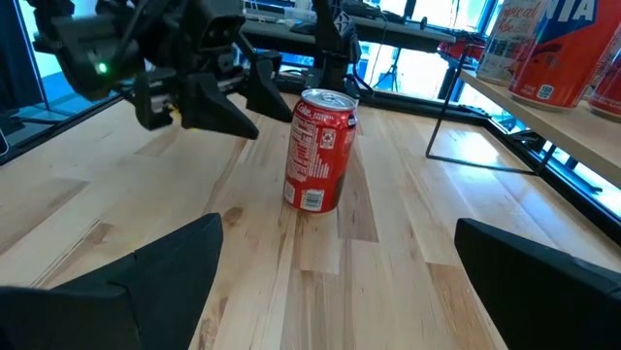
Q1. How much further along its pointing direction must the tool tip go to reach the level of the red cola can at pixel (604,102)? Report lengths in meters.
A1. About 0.237 meters, forward only.

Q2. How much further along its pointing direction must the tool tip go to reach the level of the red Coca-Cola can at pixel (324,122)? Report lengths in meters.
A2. About 0.194 meters, forward only.

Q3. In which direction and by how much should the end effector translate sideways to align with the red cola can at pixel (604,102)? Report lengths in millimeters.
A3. Probably 291 millimeters to the right.

